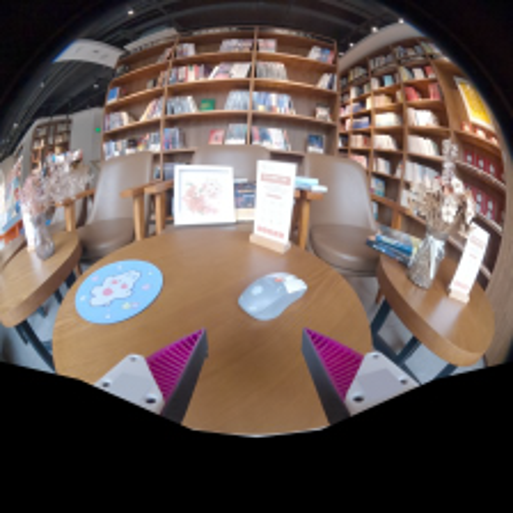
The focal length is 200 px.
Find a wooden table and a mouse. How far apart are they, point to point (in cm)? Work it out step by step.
Wooden table: pixel (195, 321), depth ≈ 27.8 cm
Mouse: pixel (271, 294), depth ≈ 30.3 cm
Gap across the image ≈ 12.0 cm
Depth gap = 30.3 - 27.8 = 2.5 cm
Distance = √(gap across the image² + depth gap²) = √(12.0² + 2.5²) = 12.3 cm
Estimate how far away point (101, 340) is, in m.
0.21
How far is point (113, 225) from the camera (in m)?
0.87
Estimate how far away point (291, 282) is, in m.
0.33
